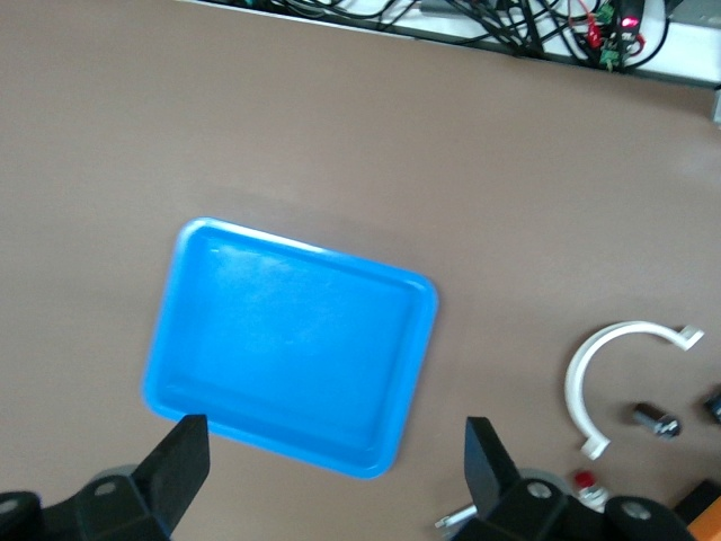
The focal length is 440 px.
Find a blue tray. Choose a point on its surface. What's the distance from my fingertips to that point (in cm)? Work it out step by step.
Where the fingertips would meet: pixel (336, 440), depth ≈ 16.4 cm
Blue tray: pixel (291, 340), depth ≈ 57.1 cm
Ahead = object depth - fingertip depth = 57.1 - 16.4 = 40.7 cm
Right of the fingertips ≈ -8.5 cm
Down from the fingertips ≈ 2.3 cm
Distance = √(ahead² + right² + down²) = √(40.7² + (-8.5)² + 2.3²) = 41.6 cm
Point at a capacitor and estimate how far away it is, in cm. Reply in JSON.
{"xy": [659, 422], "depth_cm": 49.8}
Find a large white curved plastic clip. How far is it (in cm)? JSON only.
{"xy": [684, 338], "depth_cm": 52.3}
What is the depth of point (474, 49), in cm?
55.4
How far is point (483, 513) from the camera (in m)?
0.100
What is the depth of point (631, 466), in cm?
54.8
